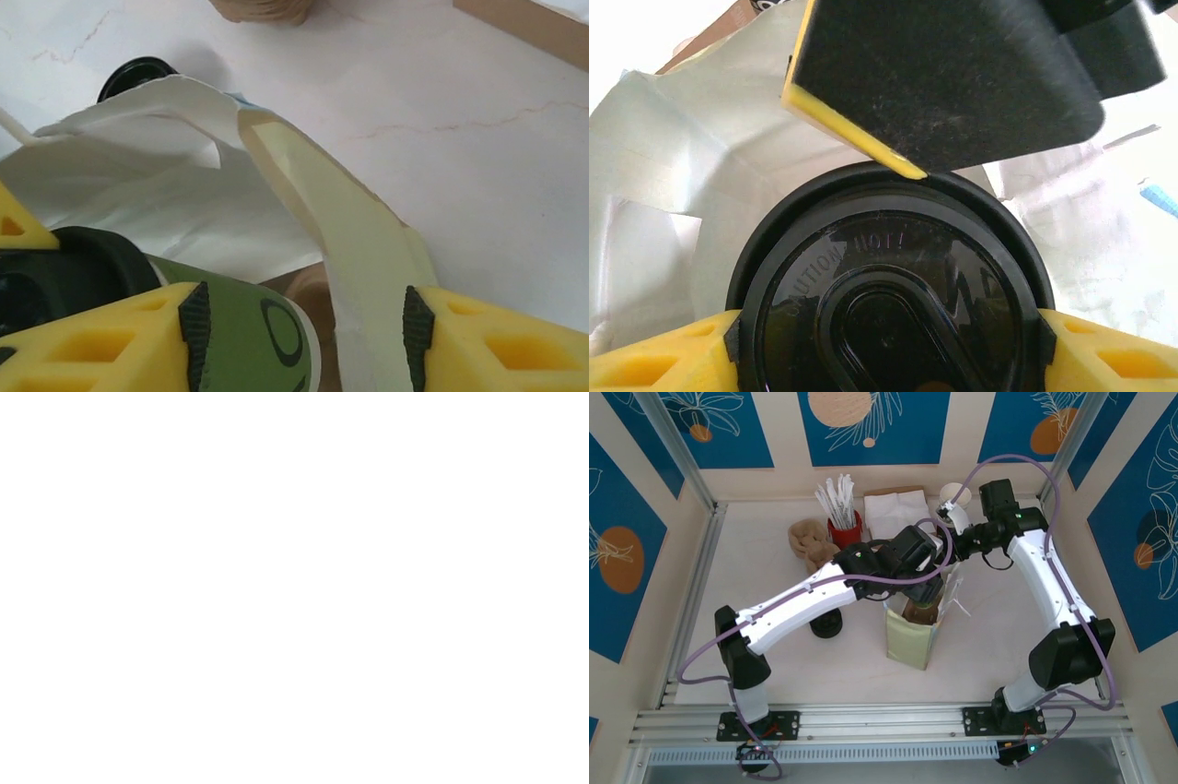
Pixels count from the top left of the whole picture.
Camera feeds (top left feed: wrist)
Question: gripper has to go left to reach the loose black lid at (134,76)?
Answer: Yes

Question: How deep is the loose black lid at (134,76) relative to the fingertips, in the gripper's pointing direction in cm?
Answer: I'd say 32.9 centimeters.

